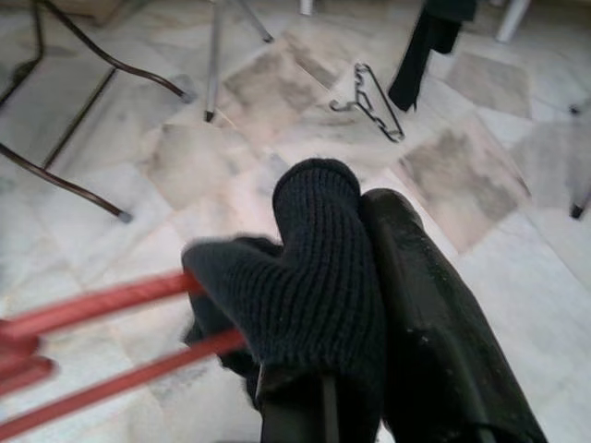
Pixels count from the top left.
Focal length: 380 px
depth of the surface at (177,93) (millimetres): 1097
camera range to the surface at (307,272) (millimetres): 64
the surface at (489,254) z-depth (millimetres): 879
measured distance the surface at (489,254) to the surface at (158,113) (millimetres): 990
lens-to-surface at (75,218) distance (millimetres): 961
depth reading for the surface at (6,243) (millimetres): 933
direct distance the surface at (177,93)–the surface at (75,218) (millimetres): 453
